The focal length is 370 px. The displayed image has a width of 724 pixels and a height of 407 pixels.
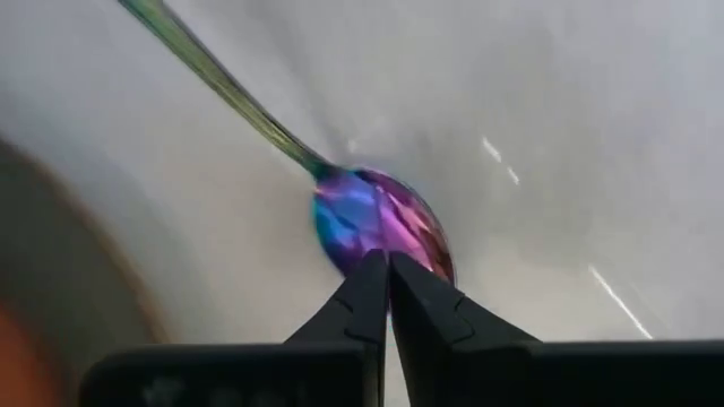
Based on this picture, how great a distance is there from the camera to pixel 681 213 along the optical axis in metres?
0.125

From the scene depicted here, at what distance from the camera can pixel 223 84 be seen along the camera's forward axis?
0.473ft

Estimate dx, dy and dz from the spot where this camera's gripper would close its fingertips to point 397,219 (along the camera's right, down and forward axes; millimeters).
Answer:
(3, -13, 23)

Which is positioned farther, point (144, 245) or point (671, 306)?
point (144, 245)

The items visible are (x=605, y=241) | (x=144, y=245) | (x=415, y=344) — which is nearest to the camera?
(x=415, y=344)

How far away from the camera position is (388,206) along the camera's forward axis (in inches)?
5.21

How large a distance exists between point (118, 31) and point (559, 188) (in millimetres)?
182

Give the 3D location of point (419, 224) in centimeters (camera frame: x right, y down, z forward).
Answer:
(2.1, 0.8, 13.3)

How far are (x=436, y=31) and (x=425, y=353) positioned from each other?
0.107m

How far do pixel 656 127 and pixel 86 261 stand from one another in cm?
23.5

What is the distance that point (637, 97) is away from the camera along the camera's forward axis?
0.398ft

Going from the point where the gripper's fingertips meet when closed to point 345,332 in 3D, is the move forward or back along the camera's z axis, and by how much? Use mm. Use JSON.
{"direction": "back", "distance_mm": 47}

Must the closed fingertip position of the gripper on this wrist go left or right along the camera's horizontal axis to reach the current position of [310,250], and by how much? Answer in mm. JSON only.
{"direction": "left", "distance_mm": 31}

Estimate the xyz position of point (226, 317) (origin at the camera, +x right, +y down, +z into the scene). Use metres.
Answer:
(-0.060, 0.051, 0.164)

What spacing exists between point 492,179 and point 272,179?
0.085 m

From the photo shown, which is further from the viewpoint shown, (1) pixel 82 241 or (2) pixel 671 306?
(1) pixel 82 241

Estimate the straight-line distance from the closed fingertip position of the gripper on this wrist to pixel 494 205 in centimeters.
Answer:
5.0

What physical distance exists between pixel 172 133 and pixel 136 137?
18mm

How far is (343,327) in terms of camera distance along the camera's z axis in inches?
2.50

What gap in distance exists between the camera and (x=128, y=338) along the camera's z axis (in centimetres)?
16.9

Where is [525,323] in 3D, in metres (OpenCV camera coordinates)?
(0.063, 0.046, 0.141)

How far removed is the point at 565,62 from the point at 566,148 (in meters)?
0.029

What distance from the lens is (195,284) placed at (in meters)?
0.163

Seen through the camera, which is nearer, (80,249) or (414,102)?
(414,102)

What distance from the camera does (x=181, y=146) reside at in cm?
15.3

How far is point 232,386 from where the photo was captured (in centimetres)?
3.6

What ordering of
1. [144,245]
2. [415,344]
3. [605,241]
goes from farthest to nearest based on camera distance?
[144,245] > [605,241] > [415,344]
